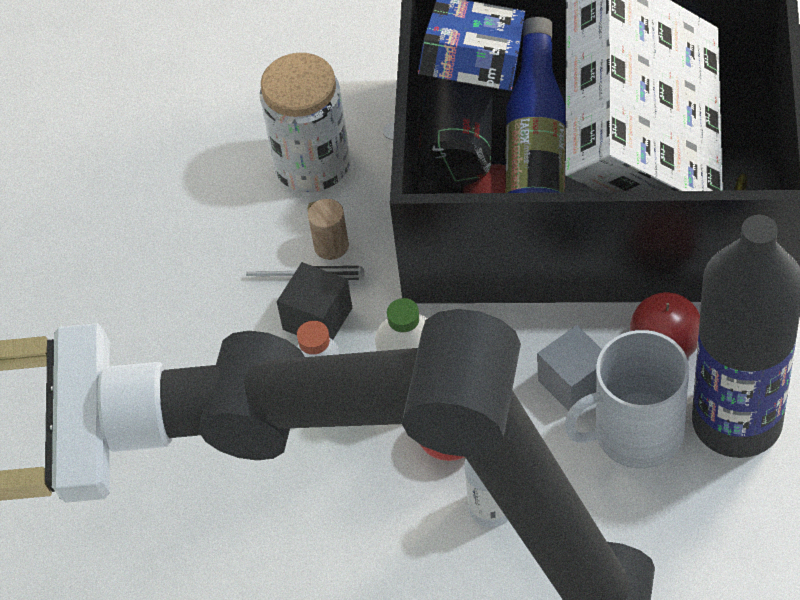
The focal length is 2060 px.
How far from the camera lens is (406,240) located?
2009 mm

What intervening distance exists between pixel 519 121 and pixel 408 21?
0.154 metres

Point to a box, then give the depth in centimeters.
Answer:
(472,43), 198.2 centimeters

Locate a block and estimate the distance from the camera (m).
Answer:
(569,366), 1.982 m

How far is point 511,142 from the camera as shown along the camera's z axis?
2065mm

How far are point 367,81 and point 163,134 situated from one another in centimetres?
23.2

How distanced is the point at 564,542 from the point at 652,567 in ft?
0.517

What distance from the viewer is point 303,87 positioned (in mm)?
2089

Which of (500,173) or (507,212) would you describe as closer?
(507,212)

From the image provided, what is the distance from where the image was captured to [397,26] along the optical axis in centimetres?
231.4

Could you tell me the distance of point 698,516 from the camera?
1.938 metres

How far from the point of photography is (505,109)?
2.230m

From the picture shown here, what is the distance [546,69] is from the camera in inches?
82.28

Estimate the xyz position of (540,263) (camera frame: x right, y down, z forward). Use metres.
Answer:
(0.139, -0.036, 2.031)

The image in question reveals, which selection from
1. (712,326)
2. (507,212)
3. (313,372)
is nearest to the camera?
(313,372)

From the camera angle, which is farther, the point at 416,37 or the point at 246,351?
the point at 416,37

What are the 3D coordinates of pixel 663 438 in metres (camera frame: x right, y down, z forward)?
(0.248, 0.130, 1.933)

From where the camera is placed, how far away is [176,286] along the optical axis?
2.134m

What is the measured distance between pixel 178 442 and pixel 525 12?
1.896 feet
